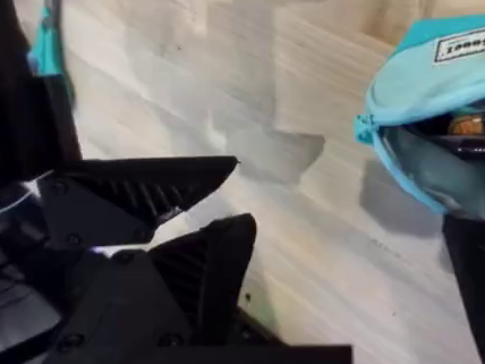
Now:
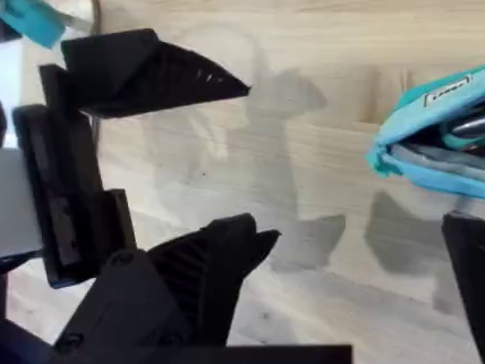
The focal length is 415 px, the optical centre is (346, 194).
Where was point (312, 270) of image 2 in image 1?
[283, 186]
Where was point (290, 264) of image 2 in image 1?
[262, 173]
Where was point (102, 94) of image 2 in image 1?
out of view
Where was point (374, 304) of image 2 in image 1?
[338, 235]
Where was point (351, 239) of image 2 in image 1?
[327, 165]
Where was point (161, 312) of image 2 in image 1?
on the gripper
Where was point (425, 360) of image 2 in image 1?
[376, 298]
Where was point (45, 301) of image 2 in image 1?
hidden
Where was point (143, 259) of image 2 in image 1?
on the gripper
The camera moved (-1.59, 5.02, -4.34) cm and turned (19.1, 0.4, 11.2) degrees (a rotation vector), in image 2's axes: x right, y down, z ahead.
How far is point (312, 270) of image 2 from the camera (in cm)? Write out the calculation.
In image 1: (283, 186)
Lens distortion: small
Corrected for the turn = (283, 186) rotated by (-19.1, -0.4, -11.2) degrees = (290, 342)
Parallax in y = 342 - 270 = 72 px
Pixels from centre = 342 - 194 = 148 px
Depth = (focal length * move down - pixels from centre * move ahead) / parallax = (415 * 5.02 - 148 * (-4.34)) / 72 = (2083.3 - (-642.32)) / 72 = 2725.62 / 72 = 37.9 cm
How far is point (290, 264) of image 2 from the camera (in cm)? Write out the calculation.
In image 1: (262, 173)
Lens distortion: small
Corrected for the turn = (262, 173) rotated by (-19.1, -0.4, -11.2) degrees = (266, 332)
Parallax in y = 332 - 264 = 68 px
Pixels from centre = 332 - 194 = 138 px
Depth = (focal length * move down - pixels from centre * move ahead) / parallax = (415 * 5.02 - 138 * (-4.34)) / 68 = (2083.3 - (-598.92)) / 68 = 2682.22 / 68 = 39.4 cm
